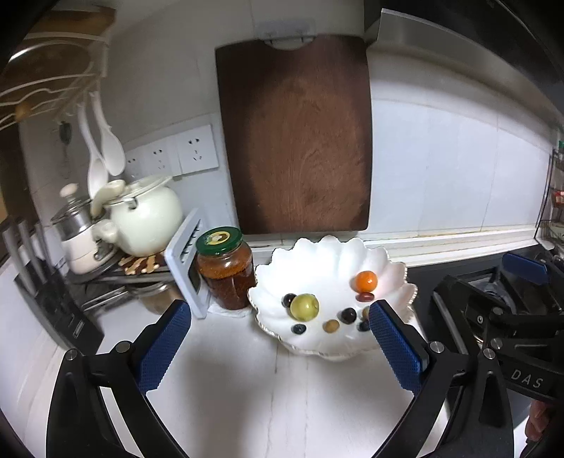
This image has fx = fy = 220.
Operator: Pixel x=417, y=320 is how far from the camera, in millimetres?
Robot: approximately 318 mm
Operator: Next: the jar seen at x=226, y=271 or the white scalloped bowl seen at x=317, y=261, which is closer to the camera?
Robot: the jar
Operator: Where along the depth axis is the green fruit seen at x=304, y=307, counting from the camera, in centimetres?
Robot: approximately 33.6 cm
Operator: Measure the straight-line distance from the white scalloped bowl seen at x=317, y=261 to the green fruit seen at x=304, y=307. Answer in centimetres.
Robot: approximately 14.6 cm
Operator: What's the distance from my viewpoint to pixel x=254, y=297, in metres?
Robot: approximately 0.343 m
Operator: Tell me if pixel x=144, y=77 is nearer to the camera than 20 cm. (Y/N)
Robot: N
